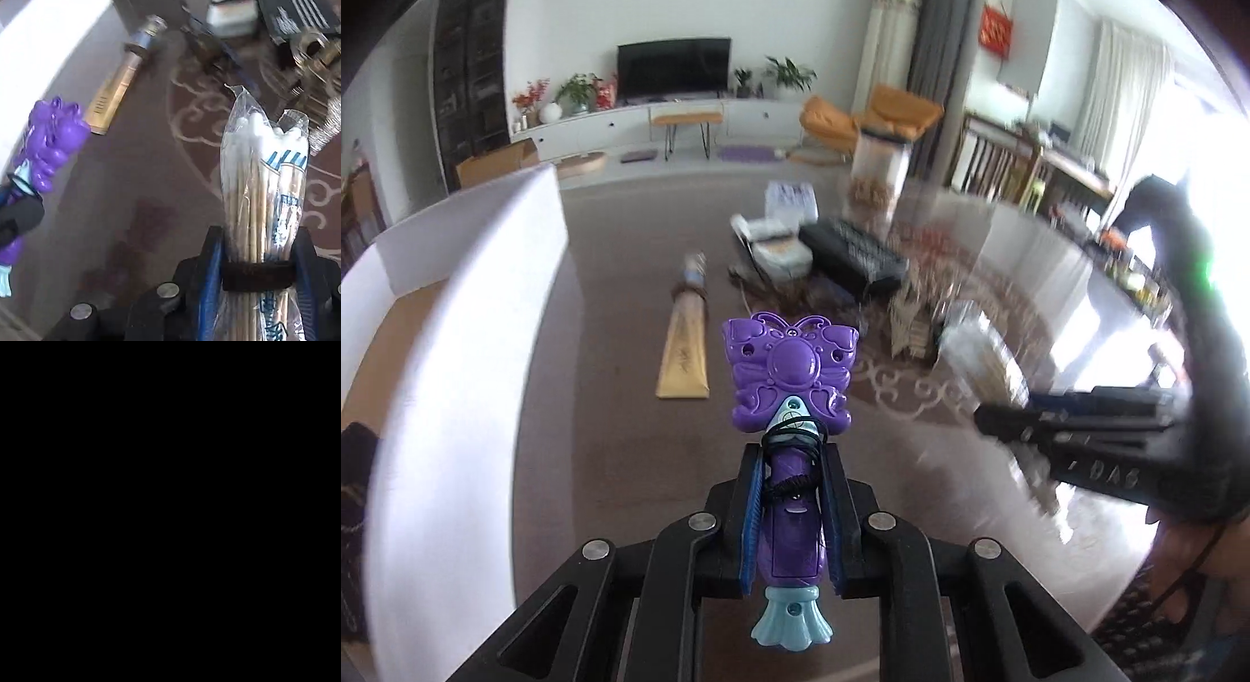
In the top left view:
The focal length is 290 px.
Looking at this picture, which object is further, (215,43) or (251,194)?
(215,43)

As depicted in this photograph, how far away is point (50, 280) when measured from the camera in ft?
0.673

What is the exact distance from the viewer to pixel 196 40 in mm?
258

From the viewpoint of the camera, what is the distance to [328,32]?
0.170 meters

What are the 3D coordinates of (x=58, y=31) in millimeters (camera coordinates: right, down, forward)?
(-160, -175, 334)

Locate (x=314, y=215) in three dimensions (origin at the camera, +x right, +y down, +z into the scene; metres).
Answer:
(0.081, 0.027, 0.150)

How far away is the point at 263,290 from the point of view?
3.50 inches

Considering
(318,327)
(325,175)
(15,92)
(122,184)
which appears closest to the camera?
(318,327)

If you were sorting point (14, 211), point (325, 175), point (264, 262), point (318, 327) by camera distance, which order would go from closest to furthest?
point (318, 327) → point (264, 262) → point (14, 211) → point (325, 175)

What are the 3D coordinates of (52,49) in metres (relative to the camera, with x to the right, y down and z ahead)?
(-0.163, -0.149, 0.332)

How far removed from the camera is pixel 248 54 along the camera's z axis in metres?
0.233

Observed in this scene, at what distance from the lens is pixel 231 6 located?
0.252 meters

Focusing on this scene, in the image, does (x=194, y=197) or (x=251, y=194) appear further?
(x=194, y=197)

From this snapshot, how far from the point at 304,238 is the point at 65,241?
18.1 centimetres

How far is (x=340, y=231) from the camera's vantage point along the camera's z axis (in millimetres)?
139

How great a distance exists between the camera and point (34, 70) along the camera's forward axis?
12.39 inches

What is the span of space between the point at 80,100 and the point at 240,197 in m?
0.241

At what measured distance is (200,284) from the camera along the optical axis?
8.1 cm

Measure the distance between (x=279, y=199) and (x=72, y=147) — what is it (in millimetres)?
106

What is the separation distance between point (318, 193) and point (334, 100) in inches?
2.24

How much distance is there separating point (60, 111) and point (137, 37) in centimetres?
16.2

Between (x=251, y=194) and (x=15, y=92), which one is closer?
(x=251, y=194)

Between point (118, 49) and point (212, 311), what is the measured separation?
1.018 ft
